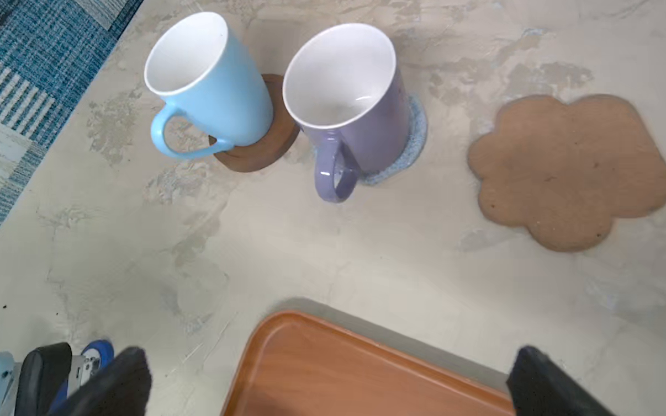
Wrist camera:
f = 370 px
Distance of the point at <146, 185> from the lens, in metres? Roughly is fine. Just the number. 0.42
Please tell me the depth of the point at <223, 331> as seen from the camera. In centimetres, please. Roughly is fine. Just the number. 33
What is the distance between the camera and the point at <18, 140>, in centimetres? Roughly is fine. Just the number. 54
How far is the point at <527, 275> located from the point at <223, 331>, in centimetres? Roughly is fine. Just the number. 24
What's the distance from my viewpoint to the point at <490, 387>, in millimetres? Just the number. 239
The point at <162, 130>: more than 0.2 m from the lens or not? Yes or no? Yes
